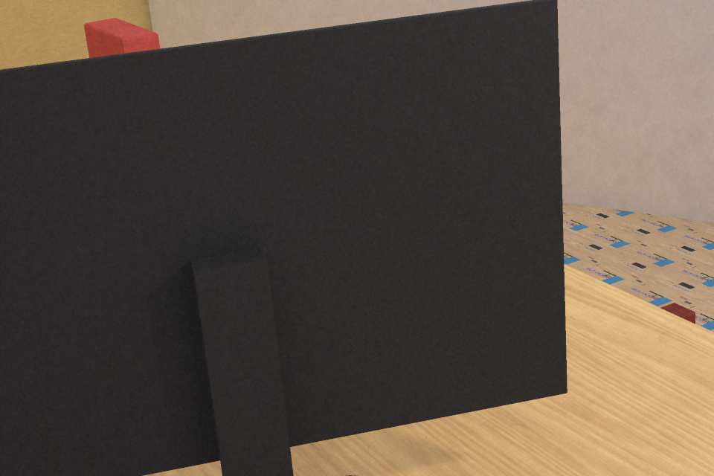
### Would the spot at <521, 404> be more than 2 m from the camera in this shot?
No.

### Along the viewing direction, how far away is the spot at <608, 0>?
3.90 m.

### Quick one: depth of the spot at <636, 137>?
4.01 m.

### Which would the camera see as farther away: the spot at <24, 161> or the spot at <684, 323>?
The spot at <684, 323>.

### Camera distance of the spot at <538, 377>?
1.01 m.

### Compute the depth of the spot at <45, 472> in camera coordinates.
0.93 m.

